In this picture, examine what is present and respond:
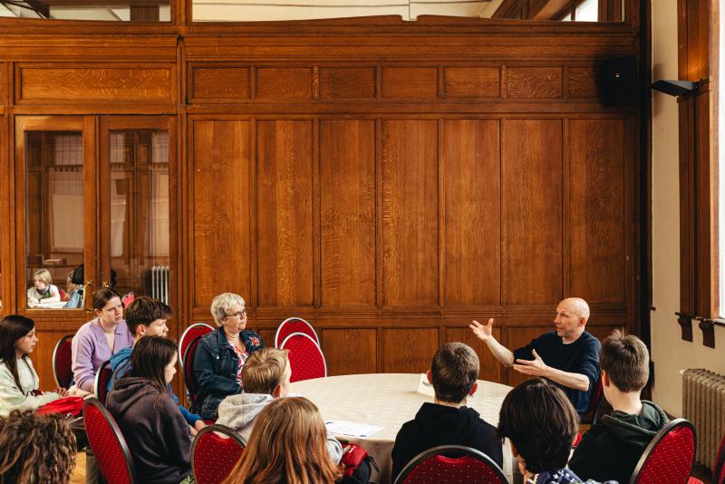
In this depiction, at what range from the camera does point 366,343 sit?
5.77 meters

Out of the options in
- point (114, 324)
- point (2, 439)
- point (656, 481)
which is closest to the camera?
point (2, 439)

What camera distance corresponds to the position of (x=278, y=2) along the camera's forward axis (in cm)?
576

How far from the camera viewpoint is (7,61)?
18.6 feet

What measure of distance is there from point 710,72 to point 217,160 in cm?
389

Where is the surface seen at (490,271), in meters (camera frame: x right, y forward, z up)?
(1.11, 5.79, -0.26)

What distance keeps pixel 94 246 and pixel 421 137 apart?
9.72 feet

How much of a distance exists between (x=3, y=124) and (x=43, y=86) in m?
0.47

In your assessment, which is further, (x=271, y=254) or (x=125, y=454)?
(x=271, y=254)

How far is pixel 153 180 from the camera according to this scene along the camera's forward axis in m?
5.78

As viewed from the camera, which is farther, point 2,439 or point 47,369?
point 47,369

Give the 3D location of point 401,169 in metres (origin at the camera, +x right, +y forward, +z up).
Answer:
(0.33, 5.78, 0.63)

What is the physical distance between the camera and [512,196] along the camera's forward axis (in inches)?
228

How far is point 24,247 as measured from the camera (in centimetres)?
574

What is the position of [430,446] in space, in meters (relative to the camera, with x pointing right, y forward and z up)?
(0.24, 2.38, -0.73)

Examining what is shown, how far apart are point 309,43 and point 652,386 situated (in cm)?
415

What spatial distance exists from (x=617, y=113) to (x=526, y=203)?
111 centimetres

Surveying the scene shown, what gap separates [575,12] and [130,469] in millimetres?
5263

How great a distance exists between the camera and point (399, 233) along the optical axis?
5781mm

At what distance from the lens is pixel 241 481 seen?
1.81m

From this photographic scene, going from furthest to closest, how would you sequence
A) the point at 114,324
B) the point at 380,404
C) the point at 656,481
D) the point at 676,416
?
the point at 676,416 → the point at 114,324 → the point at 380,404 → the point at 656,481

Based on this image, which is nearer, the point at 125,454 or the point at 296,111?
the point at 125,454

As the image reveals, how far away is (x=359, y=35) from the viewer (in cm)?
571
